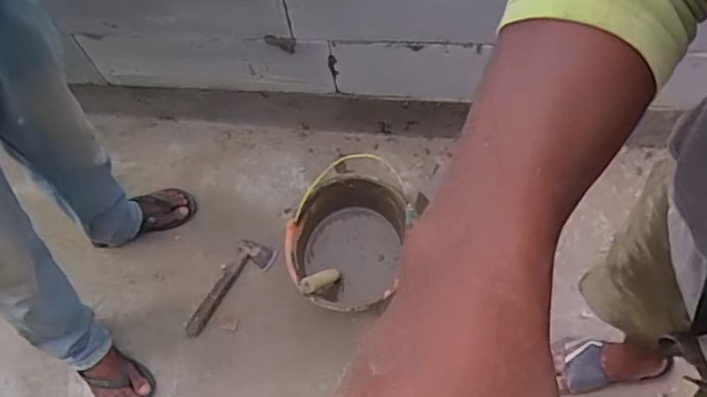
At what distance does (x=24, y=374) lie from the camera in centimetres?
146.9

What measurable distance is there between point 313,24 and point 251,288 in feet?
2.16

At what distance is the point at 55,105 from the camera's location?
1002 millimetres

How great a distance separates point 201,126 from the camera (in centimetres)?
169.7

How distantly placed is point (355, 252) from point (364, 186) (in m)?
0.16

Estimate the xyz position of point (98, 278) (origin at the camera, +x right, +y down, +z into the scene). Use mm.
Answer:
(-626, 197, 1440)

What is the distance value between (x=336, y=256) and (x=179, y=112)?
0.66 metres

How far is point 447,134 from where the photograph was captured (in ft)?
5.21

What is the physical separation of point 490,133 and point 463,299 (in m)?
0.08

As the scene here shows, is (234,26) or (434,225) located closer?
(434,225)

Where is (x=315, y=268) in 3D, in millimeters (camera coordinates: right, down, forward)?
(-91, 166, 1399)

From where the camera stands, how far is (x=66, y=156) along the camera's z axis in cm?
112.0

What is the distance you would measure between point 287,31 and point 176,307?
0.72 metres

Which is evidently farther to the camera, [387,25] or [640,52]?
[387,25]

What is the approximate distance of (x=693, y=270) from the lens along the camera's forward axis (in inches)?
21.68

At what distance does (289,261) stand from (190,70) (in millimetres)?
587

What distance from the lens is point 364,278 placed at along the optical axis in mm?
1378

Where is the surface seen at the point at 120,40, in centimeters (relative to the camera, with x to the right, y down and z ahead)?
(-56.3, -38.2, 141.3)

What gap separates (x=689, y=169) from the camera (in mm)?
363

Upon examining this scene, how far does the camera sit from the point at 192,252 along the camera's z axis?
1.51 metres

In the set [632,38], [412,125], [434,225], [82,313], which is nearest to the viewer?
[434,225]

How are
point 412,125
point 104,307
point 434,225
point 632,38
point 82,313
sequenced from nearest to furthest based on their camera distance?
point 434,225 → point 632,38 → point 82,313 → point 104,307 → point 412,125
